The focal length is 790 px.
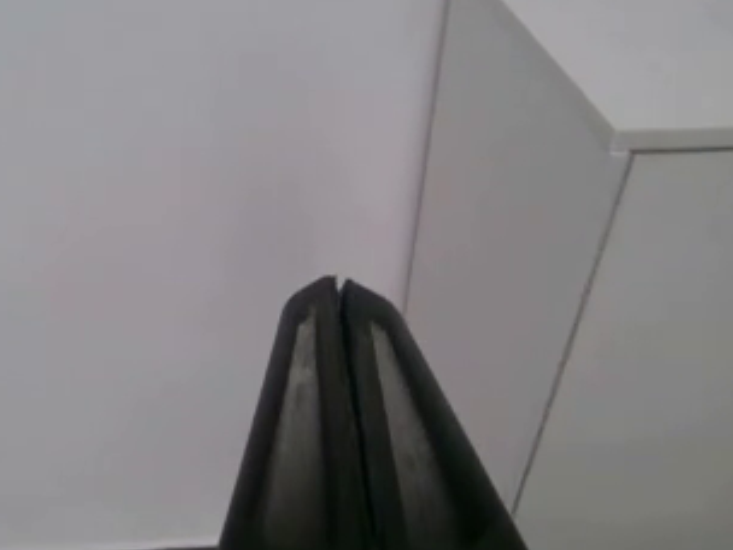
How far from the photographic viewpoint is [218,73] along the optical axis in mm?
490

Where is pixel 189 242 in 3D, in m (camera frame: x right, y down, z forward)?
(-0.127, -0.023, 0.552)

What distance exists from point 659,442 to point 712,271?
0.104 metres

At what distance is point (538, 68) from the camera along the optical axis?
1.168ft

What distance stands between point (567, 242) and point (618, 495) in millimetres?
157

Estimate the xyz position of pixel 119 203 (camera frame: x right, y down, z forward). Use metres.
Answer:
(-0.168, -0.048, 0.525)

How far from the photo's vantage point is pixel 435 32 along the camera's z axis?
502mm

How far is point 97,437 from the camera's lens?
0.647 m

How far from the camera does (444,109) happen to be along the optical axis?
1.631 feet

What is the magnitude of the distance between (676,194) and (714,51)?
0.081 meters

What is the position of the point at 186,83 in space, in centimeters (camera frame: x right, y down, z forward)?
(-11.2, -11.8, 48.8)

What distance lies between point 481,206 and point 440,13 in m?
0.134

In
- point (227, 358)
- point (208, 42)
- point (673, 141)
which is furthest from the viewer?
point (227, 358)

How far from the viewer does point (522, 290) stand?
1.265ft

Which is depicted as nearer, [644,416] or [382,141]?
[644,416]

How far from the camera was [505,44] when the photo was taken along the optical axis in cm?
39.5

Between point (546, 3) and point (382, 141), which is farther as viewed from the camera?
point (382, 141)

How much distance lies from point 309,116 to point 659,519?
31.6cm

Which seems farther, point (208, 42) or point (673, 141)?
point (208, 42)

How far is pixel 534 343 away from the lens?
374 mm

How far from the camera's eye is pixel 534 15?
37.7 cm

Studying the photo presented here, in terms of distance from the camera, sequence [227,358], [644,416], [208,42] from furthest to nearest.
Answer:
[227,358], [208,42], [644,416]

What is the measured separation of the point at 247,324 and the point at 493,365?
23.9 cm
